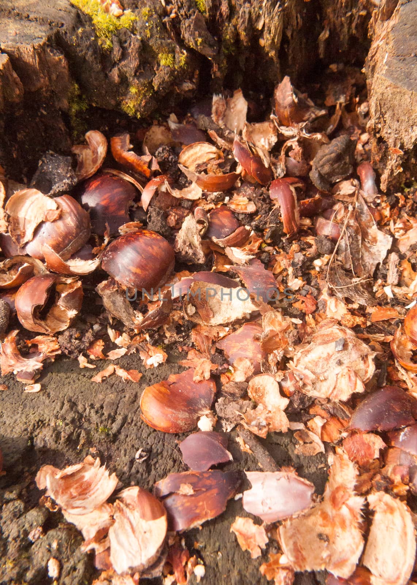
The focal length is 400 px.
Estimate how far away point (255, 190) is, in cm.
17.5
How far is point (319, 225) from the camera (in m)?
0.173
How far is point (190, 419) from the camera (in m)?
0.135
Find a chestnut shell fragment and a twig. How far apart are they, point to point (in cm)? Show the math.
Chestnut shell fragment: at (196, 497), depth: about 11.8 cm
Twig: at (258, 450), depth: about 12.9 cm
Difference in the image plane: about 2.2 cm
Depth difference = 12.9 - 11.8 = 1.1 cm
Total distance = sqrt(difference in the image plane^2 + depth difference^2) = sqrt(2.2^2 + 1.1^2) = 2.5 cm
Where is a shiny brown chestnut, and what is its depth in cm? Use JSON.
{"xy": [139, 260], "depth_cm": 15.0}
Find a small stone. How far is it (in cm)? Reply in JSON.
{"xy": [333, 162], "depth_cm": 17.4}
